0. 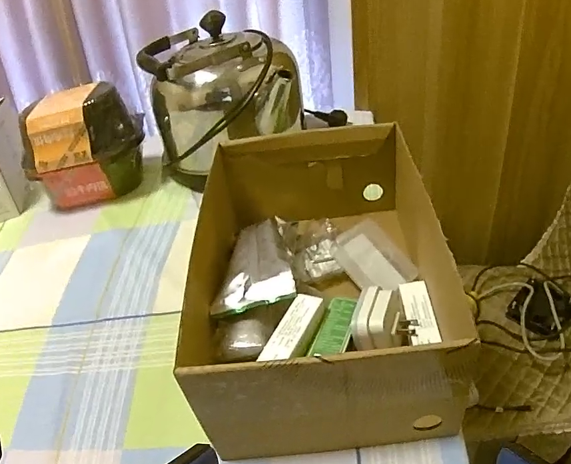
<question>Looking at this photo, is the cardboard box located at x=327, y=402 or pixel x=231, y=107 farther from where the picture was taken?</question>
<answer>Pixel x=231, y=107.</answer>
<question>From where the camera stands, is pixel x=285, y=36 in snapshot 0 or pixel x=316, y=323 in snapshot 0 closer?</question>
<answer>Pixel x=316, y=323 in snapshot 0.</answer>
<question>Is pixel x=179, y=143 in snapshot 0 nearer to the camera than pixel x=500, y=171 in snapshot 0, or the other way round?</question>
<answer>Pixel x=179, y=143 in snapshot 0.</answer>
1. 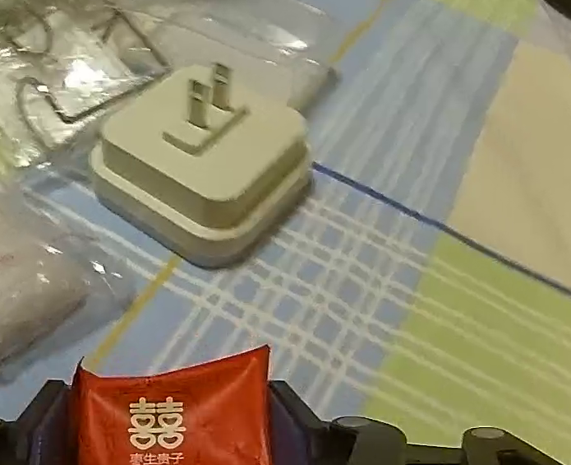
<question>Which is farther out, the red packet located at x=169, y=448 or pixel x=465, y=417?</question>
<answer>Pixel x=465, y=417.</answer>
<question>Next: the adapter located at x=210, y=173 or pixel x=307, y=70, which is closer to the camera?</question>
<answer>The adapter located at x=210, y=173.</answer>
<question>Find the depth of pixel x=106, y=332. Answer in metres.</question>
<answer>0.179 m.</answer>
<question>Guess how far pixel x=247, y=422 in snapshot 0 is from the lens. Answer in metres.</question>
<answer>0.361 m.</answer>
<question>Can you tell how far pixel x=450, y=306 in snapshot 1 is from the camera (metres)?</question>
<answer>0.207 m.</answer>
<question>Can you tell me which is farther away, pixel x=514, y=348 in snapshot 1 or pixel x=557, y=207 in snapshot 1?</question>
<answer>Pixel x=557, y=207 in snapshot 1.</answer>
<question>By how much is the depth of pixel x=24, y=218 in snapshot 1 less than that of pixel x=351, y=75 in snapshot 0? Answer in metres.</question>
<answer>0.686 m.</answer>
